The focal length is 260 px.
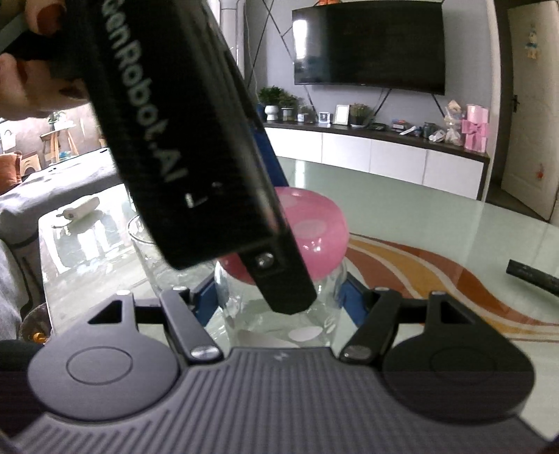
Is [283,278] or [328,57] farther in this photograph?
[328,57]

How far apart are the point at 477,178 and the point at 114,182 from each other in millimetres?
1776

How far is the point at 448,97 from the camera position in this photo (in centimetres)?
125.6

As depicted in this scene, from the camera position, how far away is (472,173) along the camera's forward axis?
1144 mm

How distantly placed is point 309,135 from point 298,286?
190.6 centimetres

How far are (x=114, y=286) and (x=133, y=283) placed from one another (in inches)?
1.01

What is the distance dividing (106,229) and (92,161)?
3.350ft

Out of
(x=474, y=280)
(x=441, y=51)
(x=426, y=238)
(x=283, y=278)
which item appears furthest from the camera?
(x=441, y=51)

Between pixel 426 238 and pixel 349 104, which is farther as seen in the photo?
pixel 349 104

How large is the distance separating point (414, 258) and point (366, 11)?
6.265 ft

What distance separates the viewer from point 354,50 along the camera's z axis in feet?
5.046

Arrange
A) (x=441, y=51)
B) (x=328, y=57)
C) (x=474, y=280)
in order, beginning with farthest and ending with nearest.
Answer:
(x=328, y=57)
(x=441, y=51)
(x=474, y=280)

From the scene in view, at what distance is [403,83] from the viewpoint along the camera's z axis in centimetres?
141.8

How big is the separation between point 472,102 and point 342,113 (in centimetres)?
100.6

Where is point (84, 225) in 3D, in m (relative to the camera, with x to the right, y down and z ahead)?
(-0.366, 0.007, 0.379)

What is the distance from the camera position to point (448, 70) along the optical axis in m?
1.177

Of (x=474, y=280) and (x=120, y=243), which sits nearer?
(x=474, y=280)

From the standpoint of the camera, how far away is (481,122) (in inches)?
43.05

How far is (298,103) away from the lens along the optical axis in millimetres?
2116

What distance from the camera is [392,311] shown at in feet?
0.251

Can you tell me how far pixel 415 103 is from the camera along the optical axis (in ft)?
4.860

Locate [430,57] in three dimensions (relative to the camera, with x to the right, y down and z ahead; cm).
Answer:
(93.7, -103.8, 119.3)

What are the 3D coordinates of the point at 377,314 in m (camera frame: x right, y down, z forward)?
(0.031, 0.030, 0.075)
